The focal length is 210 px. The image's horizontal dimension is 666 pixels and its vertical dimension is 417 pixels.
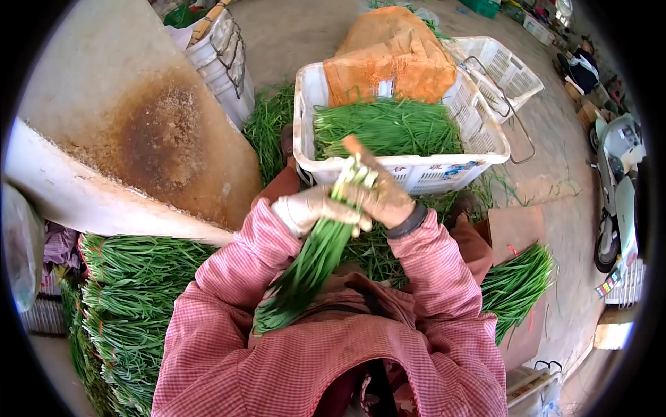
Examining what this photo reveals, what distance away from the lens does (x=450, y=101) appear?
0.739m

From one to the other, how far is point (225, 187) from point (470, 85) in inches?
36.56

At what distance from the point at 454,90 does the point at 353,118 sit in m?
0.473

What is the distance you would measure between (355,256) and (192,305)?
2.160 ft

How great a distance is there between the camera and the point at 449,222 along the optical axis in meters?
0.747

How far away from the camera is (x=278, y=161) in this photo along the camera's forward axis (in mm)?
914

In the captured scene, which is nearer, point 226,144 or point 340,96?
point 226,144

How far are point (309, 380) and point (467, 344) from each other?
0.697 feet

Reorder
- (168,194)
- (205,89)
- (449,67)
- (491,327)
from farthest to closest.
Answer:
1. (449,67)
2. (205,89)
3. (168,194)
4. (491,327)

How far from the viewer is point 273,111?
92.7 cm

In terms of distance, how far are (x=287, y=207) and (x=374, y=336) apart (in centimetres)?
18.9

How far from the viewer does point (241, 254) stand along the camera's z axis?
0.914 feet

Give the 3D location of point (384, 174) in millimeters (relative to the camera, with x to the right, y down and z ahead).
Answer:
(73, -47, 262)

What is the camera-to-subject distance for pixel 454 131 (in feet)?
2.374

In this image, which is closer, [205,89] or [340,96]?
[205,89]

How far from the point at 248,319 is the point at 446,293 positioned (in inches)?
11.46

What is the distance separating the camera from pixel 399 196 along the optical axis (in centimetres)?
25.1

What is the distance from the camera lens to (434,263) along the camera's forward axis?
24.5cm

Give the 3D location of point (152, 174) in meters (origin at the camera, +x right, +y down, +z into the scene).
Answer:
(-0.299, -0.063, 0.270)

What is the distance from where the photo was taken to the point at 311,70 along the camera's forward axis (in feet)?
2.163

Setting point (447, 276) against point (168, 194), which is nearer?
point (447, 276)

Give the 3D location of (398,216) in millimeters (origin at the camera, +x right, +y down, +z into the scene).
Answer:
(86, 6, 248)

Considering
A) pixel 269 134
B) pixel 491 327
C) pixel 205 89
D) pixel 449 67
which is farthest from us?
pixel 269 134
